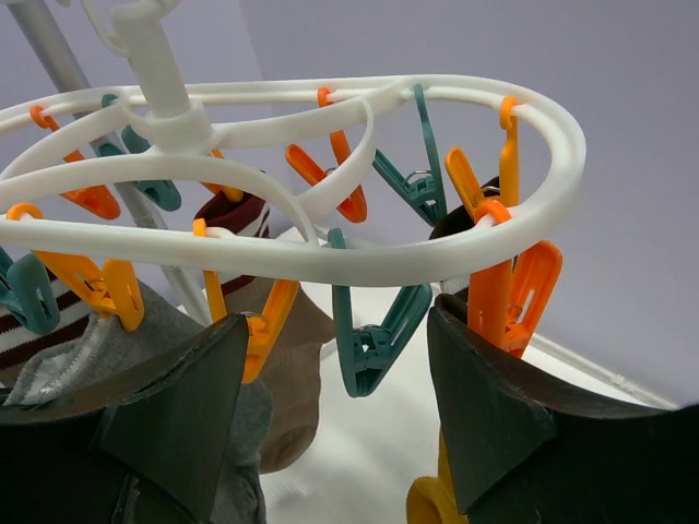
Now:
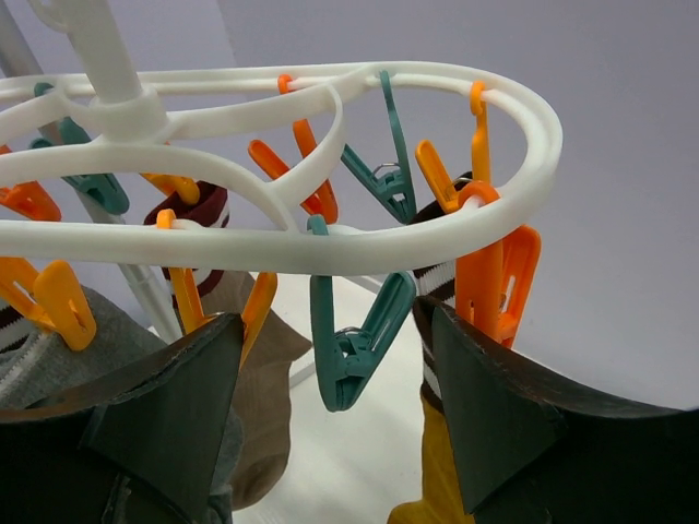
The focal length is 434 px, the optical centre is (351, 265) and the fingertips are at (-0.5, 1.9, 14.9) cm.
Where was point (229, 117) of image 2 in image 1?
[269, 128]
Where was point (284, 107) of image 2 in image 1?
[321, 119]
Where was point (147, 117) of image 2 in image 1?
[195, 129]
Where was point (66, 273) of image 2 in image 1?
[124, 264]
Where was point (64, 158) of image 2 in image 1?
[123, 166]
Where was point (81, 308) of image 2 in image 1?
[134, 292]
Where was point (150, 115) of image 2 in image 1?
[197, 127]
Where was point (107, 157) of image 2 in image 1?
[159, 166]
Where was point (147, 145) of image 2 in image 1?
[194, 156]
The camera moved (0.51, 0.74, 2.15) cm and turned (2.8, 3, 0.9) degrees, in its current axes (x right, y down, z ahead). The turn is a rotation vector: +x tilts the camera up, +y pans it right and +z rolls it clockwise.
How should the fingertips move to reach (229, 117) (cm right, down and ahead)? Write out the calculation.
Same point in image 1: (269, 128)
Lens distortion: small
Without the rotation = (269, 128) rotated by (-2.8, -3, -0.9) degrees = (245, 151)
Shift in y = 151 − 117 = 34 px
Pixels from centre = 151 − 265 = -114 px
Depth = (focal length × move down − pixels from centre × move ahead) ÷ shift = (434 × 0.74 − (-114) × 2.15) ÷ 34 = (321.16 − (-245.1)) ÷ 34 = 566.26 ÷ 34 = 16.7 cm
Right of the camera = (x − centre x) × depth ÷ focal length = (229 − 351) × 16.7 ÷ 434 = -4.7 cm
Down from the camera = (y − centre y) × depth ÷ focal length = (117 − 265) × 16.7 ÷ 434 = -5.7 cm
From the fingertips = (right, down, depth) − fingertips = (-4.7, -5.7, 16.7) − (-0.5, 1.9, 14.9) = (-4.2, -7.6, 1.8) cm
Between the fingers? no
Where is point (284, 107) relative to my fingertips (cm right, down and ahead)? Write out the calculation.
Same point in image 1: (321, 119)
Lens distortion: small
Without the rotation = (321, 119) rotated by (-2.8, -3, -0.9) degrees = (297, 142)
Shift in y = 142 − 107 = 35 px
Pixels from centre = 142 − 265 = -123 px
Depth = (focal length × move down − pixels from centre × move ahead) ÷ shift = (434 × 0.74 − (-123) × 2.15) ÷ 35 = (321.16 − (-264.45)) ÷ 35 = 585.61 ÷ 35 = 16.7 cm
Right of the camera = (x − centre x) × depth ÷ focal length = (284 − 351) × 16.7 ÷ 434 = -2.6 cm
Down from the camera = (y − centre y) × depth ÷ focal length = (107 − 265) × 16.7 ÷ 434 = -6.1 cm
From the fingertips = (right, down, depth) − fingertips = (-2.6, -6.1, 16.7) − (-0.5, 1.9, 14.9) = (-2.1, -8.0, 1.8) cm
Between the fingers? no
